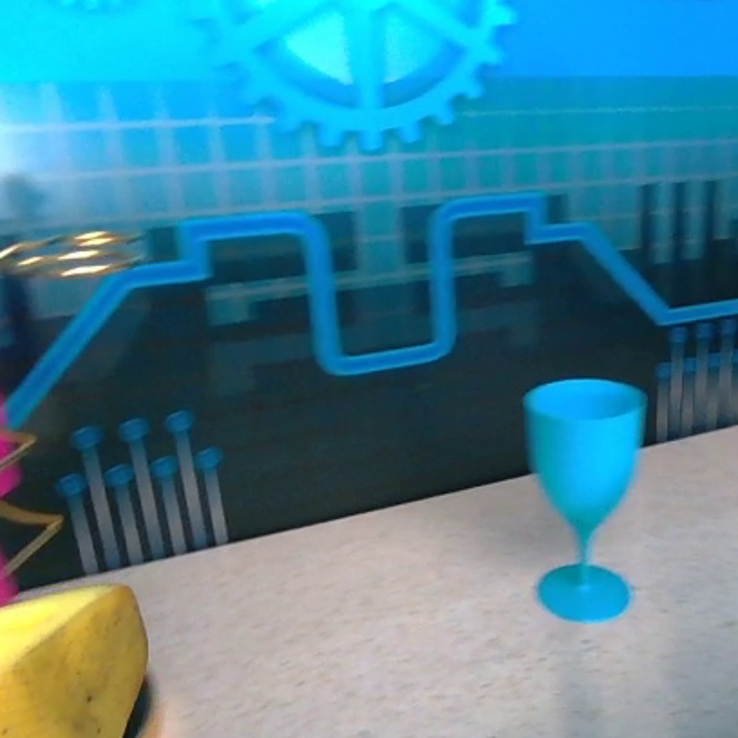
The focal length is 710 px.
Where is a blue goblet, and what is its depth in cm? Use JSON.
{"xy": [585, 424], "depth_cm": 46.9}
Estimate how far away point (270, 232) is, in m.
0.604
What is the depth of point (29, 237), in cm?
53.5
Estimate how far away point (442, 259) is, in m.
0.672
